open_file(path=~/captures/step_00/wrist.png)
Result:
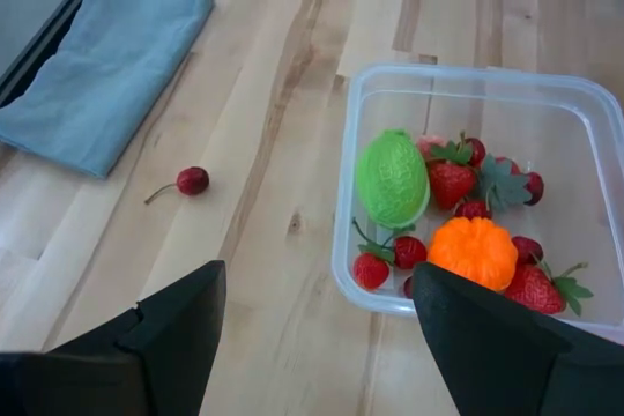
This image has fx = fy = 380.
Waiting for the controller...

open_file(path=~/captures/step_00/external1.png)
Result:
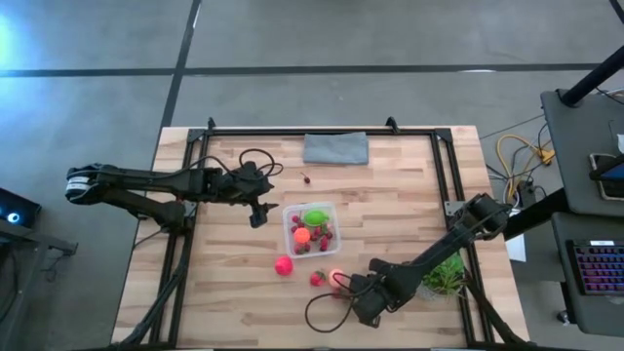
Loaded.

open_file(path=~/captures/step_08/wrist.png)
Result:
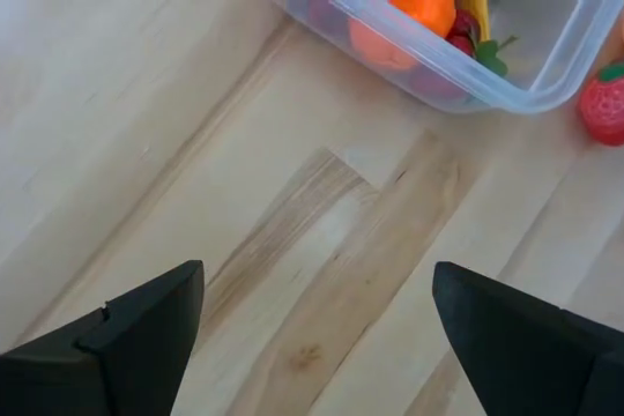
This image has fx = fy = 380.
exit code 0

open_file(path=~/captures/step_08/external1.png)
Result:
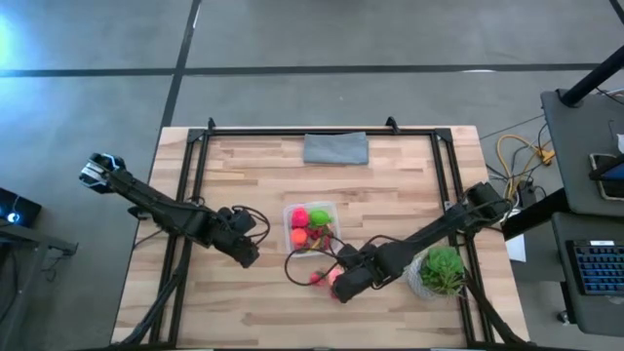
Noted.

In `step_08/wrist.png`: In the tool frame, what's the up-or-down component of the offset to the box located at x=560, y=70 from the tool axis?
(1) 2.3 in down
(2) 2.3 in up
(2)
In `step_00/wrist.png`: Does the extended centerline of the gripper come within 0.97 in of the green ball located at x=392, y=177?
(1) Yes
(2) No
(2)
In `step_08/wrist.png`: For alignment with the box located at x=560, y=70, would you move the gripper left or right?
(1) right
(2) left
(1)
